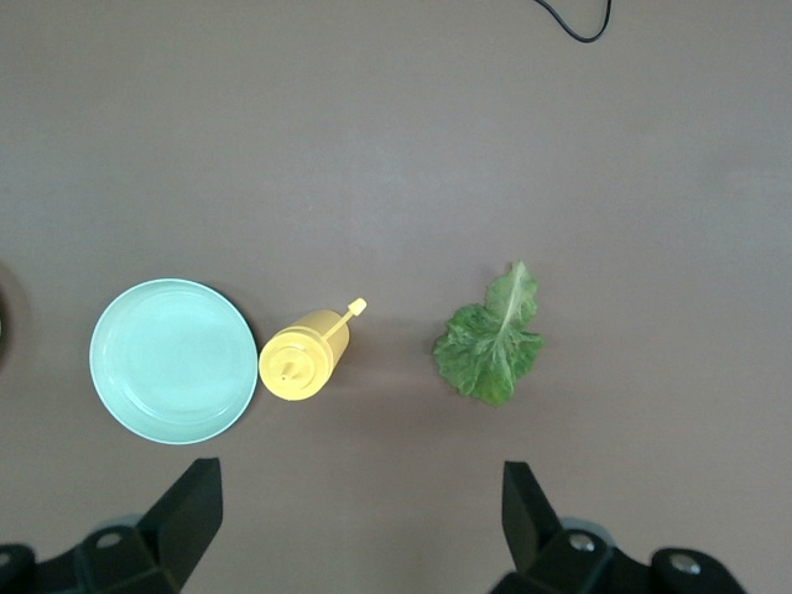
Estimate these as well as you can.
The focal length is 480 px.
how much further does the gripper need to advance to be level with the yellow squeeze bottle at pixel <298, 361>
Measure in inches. About 9.6 in.
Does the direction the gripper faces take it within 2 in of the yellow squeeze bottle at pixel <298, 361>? No
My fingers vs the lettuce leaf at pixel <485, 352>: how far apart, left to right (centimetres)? From here, 11.7 cm right.
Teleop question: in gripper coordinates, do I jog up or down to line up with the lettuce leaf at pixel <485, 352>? Go down.
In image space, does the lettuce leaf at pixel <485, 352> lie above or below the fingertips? In the camera image, the lettuce leaf at pixel <485, 352> is above the fingertips.
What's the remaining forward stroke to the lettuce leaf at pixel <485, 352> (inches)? Still 15.8 in.
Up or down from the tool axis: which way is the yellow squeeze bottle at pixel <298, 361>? It's down.
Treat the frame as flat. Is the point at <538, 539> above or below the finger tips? The point at <538, 539> appears below the finger tips in the frame.
